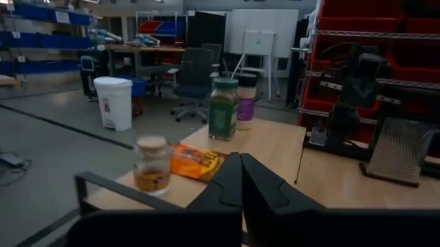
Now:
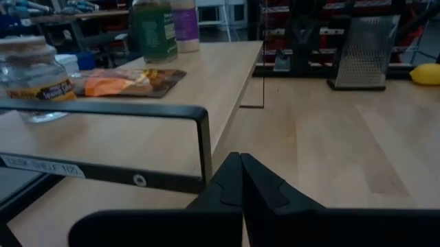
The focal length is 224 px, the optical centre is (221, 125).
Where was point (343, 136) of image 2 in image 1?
hidden
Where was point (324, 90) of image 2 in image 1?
[355, 173]
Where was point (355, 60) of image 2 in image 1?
[389, 153]
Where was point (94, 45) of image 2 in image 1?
[148, 73]
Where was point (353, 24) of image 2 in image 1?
[389, 122]
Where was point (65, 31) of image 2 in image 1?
[127, 58]
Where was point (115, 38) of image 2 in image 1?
[168, 71]
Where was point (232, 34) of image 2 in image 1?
[272, 82]
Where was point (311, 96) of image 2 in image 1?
[342, 178]
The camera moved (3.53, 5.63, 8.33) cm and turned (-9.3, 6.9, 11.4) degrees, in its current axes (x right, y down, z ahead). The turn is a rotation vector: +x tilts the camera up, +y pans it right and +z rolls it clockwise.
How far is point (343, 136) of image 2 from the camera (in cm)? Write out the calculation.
Match in image 1: hidden, so can't triangulate
Depth by eye ~ 39.3 cm
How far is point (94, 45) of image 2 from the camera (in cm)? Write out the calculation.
Match in image 1: (148, 73)
Lens distortion: small
Corrected for the turn = (148, 73) rotated by (9.3, -6.9, -11.4) degrees = (99, 49)
Disparity in x = 99 - 94 = 5 px, too small to triangulate
Depth by eye ~ 335.1 cm
